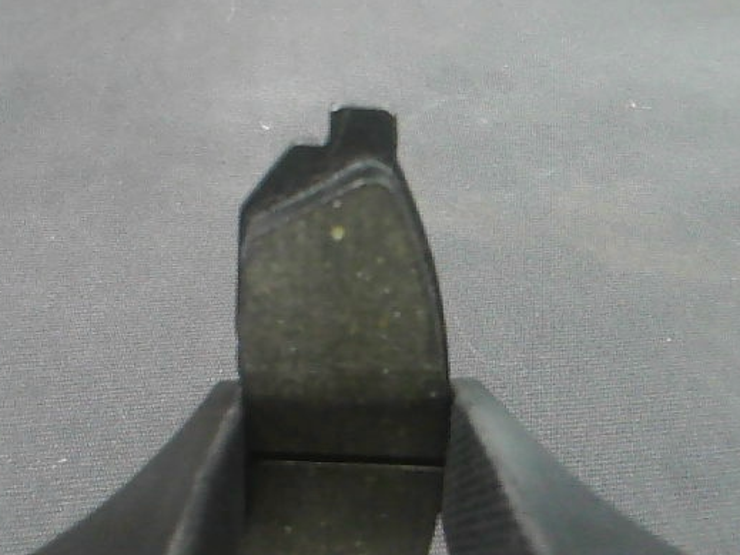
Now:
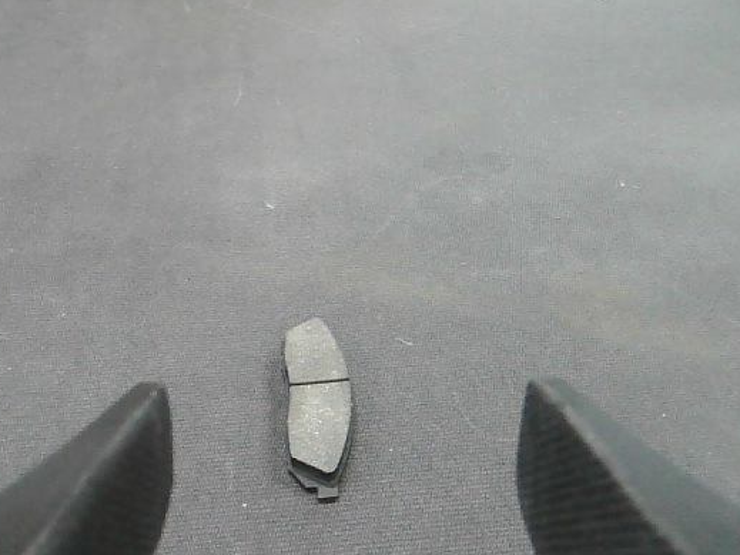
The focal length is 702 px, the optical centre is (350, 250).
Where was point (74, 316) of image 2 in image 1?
[64, 239]
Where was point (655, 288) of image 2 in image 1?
[664, 212]
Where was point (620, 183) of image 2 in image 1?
[631, 103]
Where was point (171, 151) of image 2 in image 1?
[161, 69]
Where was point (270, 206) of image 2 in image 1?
[265, 127]
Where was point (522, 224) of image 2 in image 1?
[528, 146]
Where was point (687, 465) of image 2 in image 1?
[692, 389]
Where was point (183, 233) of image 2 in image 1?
[175, 154]
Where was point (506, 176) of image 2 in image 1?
[512, 96]
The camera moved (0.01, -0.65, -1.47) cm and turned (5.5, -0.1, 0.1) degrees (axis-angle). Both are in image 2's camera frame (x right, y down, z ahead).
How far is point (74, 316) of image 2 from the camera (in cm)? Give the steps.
In image 1: (64, 239)
Lens distortion: small
Without the rotation = (64, 239) rotated by (-5.5, 0.1, -0.1) degrees = (65, 307)
Disparity in x = 65 − 74 = -9 px, too small to triangulate
Depth by eye ≈ 42.2 cm
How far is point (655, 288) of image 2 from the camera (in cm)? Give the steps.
In image 1: (664, 212)
Lens distortion: small
Without the rotation = (664, 212) rotated by (-5.5, 0.1, -0.1) degrees = (665, 279)
Disparity in x = 665 − 655 = 10 px
Pixels from centre = 665 − 350 = 315 px
Depth = (focal length × move right − pixels from centre × move ahead) / disparity = (702 × 0.01 − 315 × (-1.47)) / 10 = (7.02 − (-463.05)) / 10 = 470.07 / 10 = 47.0 cm
